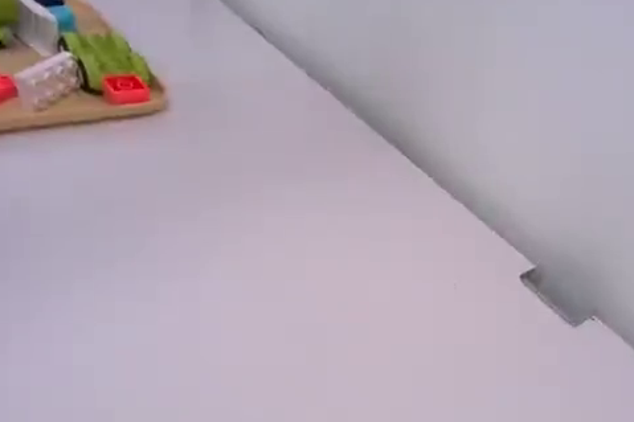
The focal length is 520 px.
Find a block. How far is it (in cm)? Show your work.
Location: (48, 81)
Edges: (20, 96), (77, 67)
Size in pixels = √((77 - 20)² + (96 - 67)²) = 64 px
Actual size ≈ 5.6 cm
Depth = focal length · actual size / size in pixels = 520 · 5.6 / 64 = 45.5 cm
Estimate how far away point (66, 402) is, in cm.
27.8
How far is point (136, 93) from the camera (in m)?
0.48
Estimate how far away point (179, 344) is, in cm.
32.1
